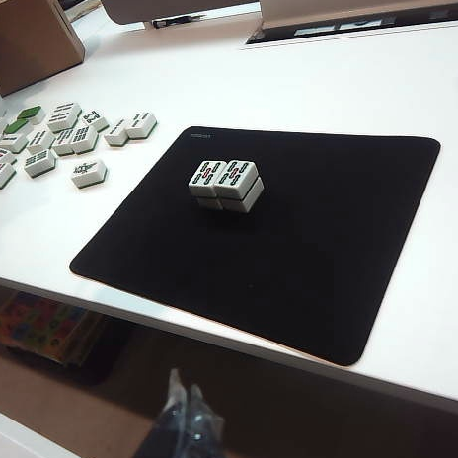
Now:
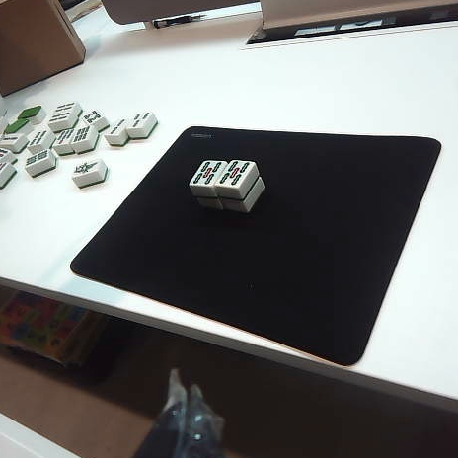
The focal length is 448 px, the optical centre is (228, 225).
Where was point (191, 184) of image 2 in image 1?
[191, 184]
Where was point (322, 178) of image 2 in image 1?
[321, 178]
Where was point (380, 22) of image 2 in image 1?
[379, 22]
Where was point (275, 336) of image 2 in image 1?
[273, 336]
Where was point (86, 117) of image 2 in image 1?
[85, 118]
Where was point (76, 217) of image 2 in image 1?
[75, 217]
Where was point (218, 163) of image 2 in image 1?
[217, 163]
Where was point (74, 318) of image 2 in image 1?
[74, 318]
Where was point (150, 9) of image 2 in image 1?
[150, 9]
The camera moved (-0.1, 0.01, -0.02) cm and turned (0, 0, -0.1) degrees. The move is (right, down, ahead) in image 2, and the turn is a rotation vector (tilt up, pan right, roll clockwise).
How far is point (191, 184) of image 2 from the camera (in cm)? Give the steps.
Same point in image 1: (191, 184)
Lens distortion: small
Corrected for the turn = (191, 184) rotated by (0, 0, 0.1) degrees = (191, 184)
Disparity in x = 191 - 191 = 0 px, too small to triangulate
Depth ~ 51.5 cm
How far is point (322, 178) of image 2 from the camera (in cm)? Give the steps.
Same point in image 1: (321, 178)
Lens distortion: small
Corrected for the turn = (321, 178) rotated by (0, 0, 0.1) degrees = (321, 178)
Disparity in x = 321 - 322 = -1 px, too small to triangulate
Depth ~ 51.3 cm
